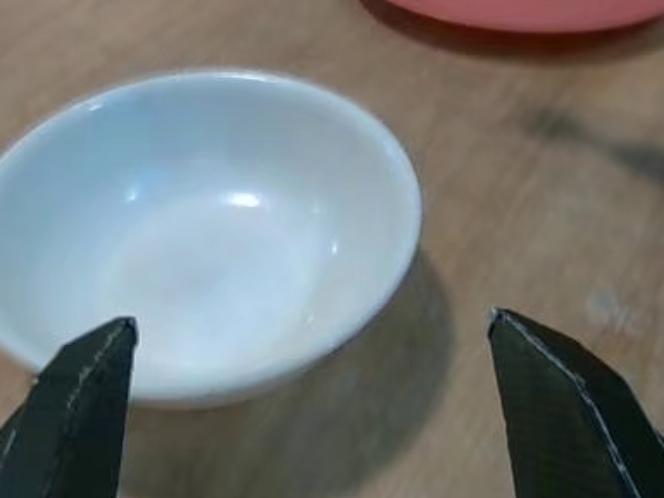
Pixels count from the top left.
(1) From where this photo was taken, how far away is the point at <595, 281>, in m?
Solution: 0.268 metres
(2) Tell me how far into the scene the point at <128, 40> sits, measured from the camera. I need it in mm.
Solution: 401 millimetres
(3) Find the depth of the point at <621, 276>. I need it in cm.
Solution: 27.0 centimetres
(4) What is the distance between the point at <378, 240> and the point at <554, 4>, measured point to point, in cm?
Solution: 24.5 centimetres
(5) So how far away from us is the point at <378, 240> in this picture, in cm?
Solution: 24.3 centimetres
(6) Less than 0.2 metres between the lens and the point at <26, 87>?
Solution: no
